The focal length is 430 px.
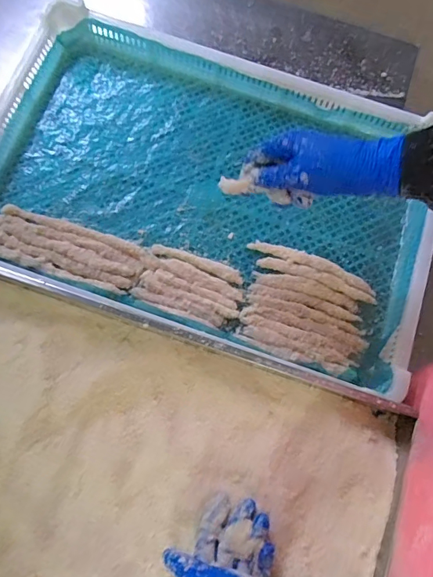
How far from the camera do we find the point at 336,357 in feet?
1.73

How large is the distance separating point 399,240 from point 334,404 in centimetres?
25.3

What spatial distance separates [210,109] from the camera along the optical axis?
0.62 metres

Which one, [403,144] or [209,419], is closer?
[403,144]

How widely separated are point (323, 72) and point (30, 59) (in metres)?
0.43

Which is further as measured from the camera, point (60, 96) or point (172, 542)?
point (60, 96)

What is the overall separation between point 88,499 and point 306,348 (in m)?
0.31

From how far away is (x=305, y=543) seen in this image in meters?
0.46

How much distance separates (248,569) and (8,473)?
0.28m

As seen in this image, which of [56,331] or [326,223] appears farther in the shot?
[326,223]

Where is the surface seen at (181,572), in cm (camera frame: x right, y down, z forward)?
(-3.3, 27.3, 41.2)

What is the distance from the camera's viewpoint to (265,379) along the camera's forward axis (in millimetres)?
493

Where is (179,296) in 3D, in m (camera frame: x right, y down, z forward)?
(-0.047, 0.010, 0.535)

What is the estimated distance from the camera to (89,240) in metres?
0.55

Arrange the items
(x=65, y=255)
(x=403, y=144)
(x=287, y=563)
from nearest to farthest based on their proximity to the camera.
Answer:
1. (x=403, y=144)
2. (x=287, y=563)
3. (x=65, y=255)

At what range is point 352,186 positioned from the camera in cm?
41.4

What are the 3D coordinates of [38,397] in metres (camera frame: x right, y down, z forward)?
(-0.206, 0.126, 0.494)

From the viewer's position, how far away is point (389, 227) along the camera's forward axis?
0.59 meters

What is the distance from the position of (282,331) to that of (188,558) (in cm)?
26.1

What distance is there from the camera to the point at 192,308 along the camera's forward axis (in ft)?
1.75

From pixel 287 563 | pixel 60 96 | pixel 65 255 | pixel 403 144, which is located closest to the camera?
pixel 403 144

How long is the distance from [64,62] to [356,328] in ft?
1.84

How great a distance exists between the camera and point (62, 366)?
501 millimetres
